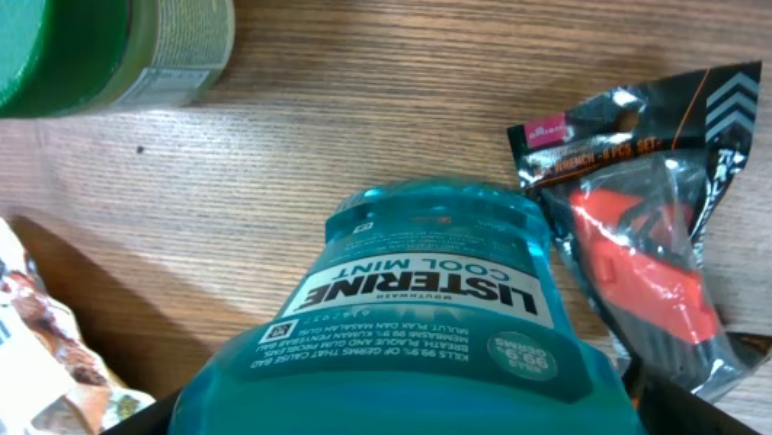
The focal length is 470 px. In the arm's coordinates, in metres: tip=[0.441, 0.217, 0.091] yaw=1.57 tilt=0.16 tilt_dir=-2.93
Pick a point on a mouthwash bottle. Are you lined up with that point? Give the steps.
Mouthwash bottle: pixel (417, 378)
Spot straight below the gripper: (444, 241)
Error right in the picture ~ 0.000 m
Error up in the picture ~ 0.023 m, after correcting for the viewing angle (in raw pixels, the point is below the landing spot)
Picture right, in the arm's axes = (cos(yaw), sin(yaw)) = (cos(1.57), sin(1.57)) = (0.001, 1.000)
Picture up, in the arm's axes = (-sin(yaw), cos(yaw)) = (-1.000, 0.001)
Move = error right * picture right + error up * picture up = 0.000 * (0.001, 1.000) + 0.023 * (-1.000, 0.001) = (-0.023, 0.000) m
Target = tip + move = (0.441, 0.217) + (-0.023, 0.000) = (0.418, 0.217) m
Distance to move = sqrt((-0.023)**2 + 0.000**2) = 0.023 m
Lined up (within 0.02 m)? 0.023 >= 0.02, so no
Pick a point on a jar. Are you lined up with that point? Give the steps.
Jar: pixel (105, 35)
Spot straight below the gripper: (444, 241)
Error right in the picture ~ -0.078 m
Error up in the picture ~ 0.072 m
Picture right, in the arm's axes = (cos(yaw), sin(yaw)) = (cos(1.57), sin(1.57)) = (0.001, 1.000)
Picture up, in the arm's axes = (-sin(yaw), cos(yaw)) = (-1.000, 0.001)
Move = error right * picture right + error up * picture up = -0.078 * (0.001, 1.000) + 0.072 * (-1.000, 0.001) = (-0.072, -0.078) m
Target = tip + move = (0.441, 0.217) + (-0.072, -0.078) = (0.369, 0.139) m
Distance to move = sqrt((-0.072)**2 + (-0.078)**2) = 0.106 m
Lined up (within 0.02 m)? 0.106 >= 0.02, so no
